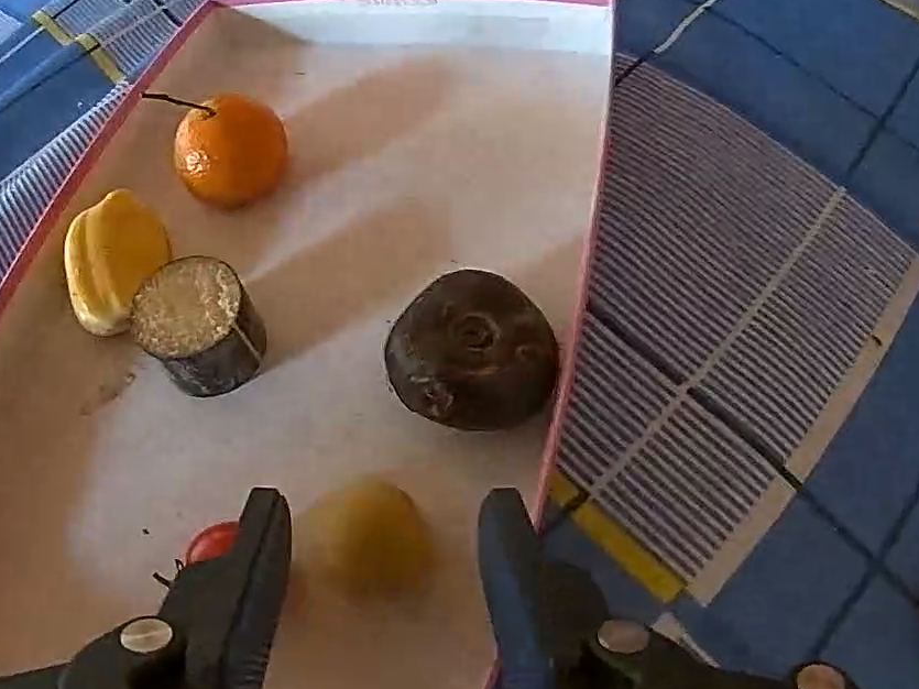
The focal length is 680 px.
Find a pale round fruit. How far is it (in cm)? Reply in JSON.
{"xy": [370, 538], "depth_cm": 14.8}
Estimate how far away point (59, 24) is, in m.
0.363
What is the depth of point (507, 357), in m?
0.160
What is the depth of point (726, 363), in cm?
17.7
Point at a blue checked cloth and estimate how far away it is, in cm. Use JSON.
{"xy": [791, 444], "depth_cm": 16.1}
